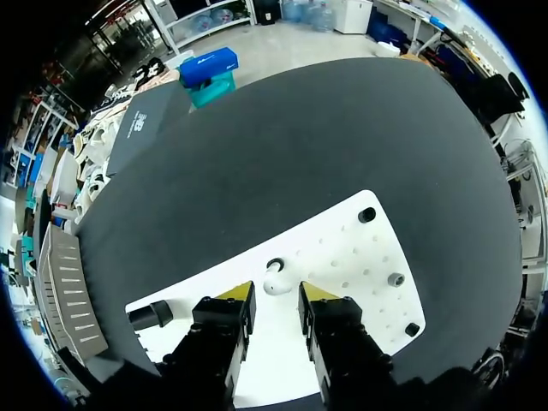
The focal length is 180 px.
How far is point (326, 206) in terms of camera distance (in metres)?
0.148

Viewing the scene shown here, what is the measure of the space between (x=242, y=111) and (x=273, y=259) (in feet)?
0.522

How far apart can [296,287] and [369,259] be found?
62mm

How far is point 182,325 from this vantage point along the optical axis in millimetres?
131

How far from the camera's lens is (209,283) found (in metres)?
0.136

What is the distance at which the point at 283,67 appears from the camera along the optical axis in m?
1.185

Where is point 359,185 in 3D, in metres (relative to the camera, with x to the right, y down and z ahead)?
(0.073, -0.027, 0.148)

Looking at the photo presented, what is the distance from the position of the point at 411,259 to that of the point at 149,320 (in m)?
0.248

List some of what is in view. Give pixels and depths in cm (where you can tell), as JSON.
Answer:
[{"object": "board", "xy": [360, 265], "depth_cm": 12.8}, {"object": "loose white earbud", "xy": [276, 282]}]

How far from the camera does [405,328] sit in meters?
0.111

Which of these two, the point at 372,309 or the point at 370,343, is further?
the point at 372,309

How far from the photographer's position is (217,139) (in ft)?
0.561

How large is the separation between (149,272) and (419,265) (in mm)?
275

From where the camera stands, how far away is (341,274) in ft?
0.422

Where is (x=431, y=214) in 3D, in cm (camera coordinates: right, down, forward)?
(15.7, -0.1, 13.5)

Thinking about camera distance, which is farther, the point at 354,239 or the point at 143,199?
the point at 143,199

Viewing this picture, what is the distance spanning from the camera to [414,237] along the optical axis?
13.4cm

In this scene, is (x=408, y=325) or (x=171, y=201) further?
(x=171, y=201)
